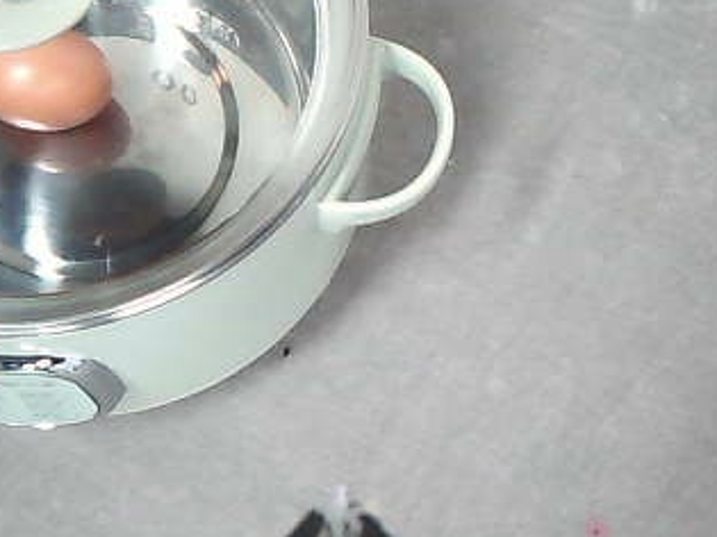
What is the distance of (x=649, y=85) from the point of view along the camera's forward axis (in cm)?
51.7

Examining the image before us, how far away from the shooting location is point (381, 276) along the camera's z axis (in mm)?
478

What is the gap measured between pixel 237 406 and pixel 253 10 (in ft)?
0.56

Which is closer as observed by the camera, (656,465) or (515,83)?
(656,465)

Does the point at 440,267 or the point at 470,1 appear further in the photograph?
the point at 470,1

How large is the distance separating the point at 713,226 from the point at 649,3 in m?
0.12

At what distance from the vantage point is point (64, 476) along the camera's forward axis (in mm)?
440

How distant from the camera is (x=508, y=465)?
0.45 metres

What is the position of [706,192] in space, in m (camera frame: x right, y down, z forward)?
(0.167, -0.036, 0.498)

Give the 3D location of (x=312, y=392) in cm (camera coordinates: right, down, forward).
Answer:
(-2.0, 5.6, 45.8)

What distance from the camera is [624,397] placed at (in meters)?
0.46

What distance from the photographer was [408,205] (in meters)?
0.36

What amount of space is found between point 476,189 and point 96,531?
0.23 m

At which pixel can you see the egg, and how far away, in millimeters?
[39,85], 404 millimeters

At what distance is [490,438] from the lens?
45.5cm

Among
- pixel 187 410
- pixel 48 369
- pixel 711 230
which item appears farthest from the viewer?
pixel 711 230

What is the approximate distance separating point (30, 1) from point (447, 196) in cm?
22.6

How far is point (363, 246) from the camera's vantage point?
0.48 metres
